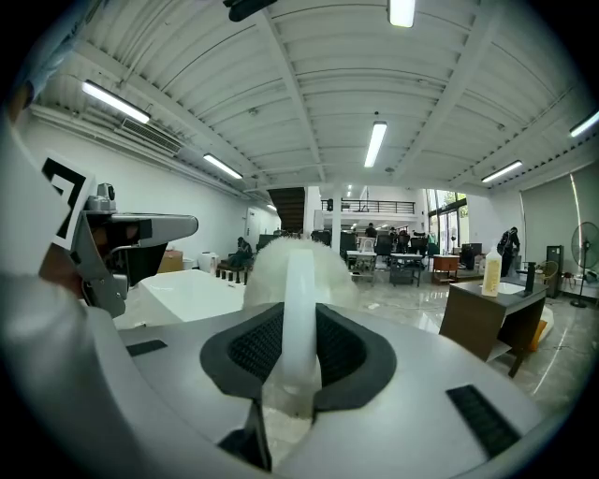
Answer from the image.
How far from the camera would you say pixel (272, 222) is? 6.62 m.
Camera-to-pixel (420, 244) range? 3.45 m.
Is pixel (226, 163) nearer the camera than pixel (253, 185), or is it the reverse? Pixel (226, 163).
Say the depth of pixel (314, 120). 1.89 m.
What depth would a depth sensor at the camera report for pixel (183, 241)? 3.27 m.
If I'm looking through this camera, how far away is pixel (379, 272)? 3.45 m.
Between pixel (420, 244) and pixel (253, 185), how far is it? 5.61 m.
